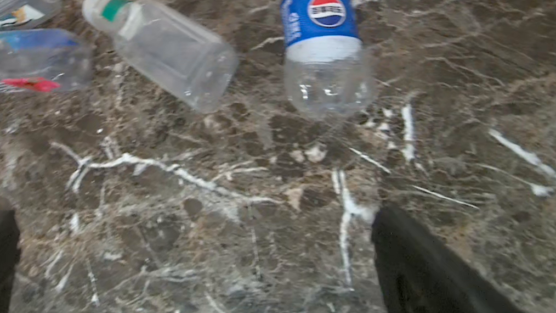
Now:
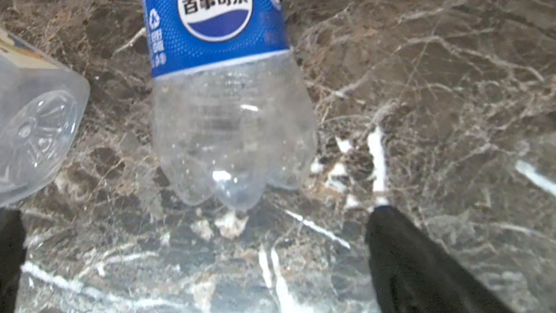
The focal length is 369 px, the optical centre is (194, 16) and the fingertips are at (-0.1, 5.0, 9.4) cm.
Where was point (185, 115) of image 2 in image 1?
[307, 67]
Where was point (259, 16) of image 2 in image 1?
[347, 20]
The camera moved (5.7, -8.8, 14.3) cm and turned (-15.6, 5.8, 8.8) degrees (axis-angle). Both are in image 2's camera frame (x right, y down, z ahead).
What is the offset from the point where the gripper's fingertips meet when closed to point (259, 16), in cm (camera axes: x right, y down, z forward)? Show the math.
In image 1: (347, 20)
Lens distortion: small
Corrected for the turn = (347, 20) rotated by (15.6, -5.8, -8.8) degrees = (301, -102)
Disparity in y = -102 - 16 = -118 px
Pixels from centre = -102 - 16 = -118 px
Depth = (focal length × move down - pixels from centre × move ahead) / disparity = (369 × (-8.8) - (-118) × 14.3) / (-118) = (-3247.2 - (-1687.4)) / (-118) = -1559.8 / (-118) = 13.2 cm
Right of the camera = (x - centre x) × depth / focal length = (259 - 194) × 13.2 / 369 = 2.3 cm
Down from the camera = (y - centre y) × depth / focal length = (16 - 16) × 13.2 / 369 = 0.0 cm
From the fingertips = (right, down, depth) - fingertips = (2.3, 0.0, 13.2) - (-0.1, 5.0, 9.4) = (2.4, -5.0, 3.8) cm
If I closed now, would that point be between the fingertips? no
